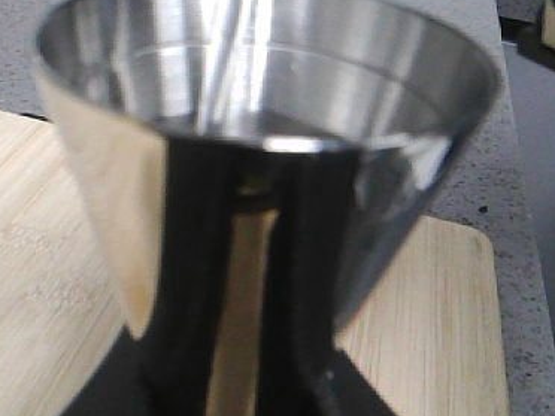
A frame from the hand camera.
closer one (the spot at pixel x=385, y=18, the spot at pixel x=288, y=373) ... spot at pixel x=288, y=373
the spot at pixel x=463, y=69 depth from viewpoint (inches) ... 4.0
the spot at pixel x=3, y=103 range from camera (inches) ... 13.4
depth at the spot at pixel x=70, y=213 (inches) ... 9.8
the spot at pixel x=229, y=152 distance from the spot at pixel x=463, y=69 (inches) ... 2.0
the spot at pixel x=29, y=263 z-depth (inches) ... 8.9
